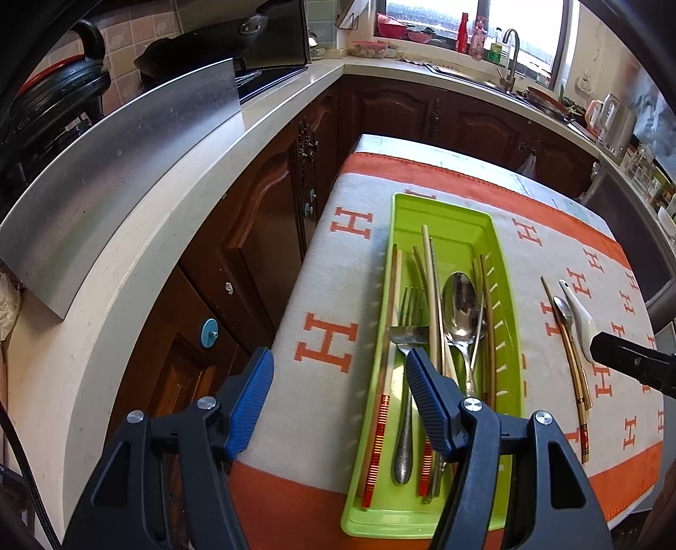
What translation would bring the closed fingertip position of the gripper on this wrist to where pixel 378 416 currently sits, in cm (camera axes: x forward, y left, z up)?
(4.7, -3.2, -6.3)

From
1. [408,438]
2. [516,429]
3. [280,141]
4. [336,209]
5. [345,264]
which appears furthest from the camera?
[280,141]

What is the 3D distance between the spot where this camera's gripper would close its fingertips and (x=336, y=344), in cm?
8.9

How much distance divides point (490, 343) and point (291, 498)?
20.8 cm

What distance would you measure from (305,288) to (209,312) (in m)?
0.133

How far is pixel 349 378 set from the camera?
0.201 meters

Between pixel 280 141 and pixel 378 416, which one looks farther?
pixel 280 141

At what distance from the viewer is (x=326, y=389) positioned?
19.5 cm

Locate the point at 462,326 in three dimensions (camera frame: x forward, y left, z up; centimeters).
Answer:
(20.0, -10.6, -3.4)

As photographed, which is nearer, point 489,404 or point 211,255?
point 489,404

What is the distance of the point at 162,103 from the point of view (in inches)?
6.42

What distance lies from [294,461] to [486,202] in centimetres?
41.8

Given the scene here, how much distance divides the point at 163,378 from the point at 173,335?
49 mm

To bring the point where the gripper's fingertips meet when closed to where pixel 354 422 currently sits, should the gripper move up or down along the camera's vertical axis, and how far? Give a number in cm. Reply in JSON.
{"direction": "down", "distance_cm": 7.0}

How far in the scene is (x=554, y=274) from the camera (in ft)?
0.880

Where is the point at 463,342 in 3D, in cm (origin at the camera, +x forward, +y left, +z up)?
(19.9, -10.8, -4.8)

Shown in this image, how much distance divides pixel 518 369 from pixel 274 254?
44.0 cm

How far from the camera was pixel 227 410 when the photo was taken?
2.89 inches

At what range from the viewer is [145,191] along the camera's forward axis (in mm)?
189

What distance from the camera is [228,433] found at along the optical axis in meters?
0.066

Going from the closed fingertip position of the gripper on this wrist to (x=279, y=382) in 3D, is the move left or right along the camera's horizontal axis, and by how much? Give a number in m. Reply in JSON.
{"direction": "left", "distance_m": 0.046}

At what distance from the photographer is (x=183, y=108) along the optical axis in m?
0.196

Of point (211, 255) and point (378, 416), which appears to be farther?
point (211, 255)

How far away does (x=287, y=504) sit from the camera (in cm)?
14.0

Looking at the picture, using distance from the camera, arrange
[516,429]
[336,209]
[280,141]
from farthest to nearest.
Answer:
[280,141] > [336,209] > [516,429]

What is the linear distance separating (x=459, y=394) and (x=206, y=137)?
348 mm

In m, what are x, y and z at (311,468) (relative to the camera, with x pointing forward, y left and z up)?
(0.159, 0.019, -0.135)
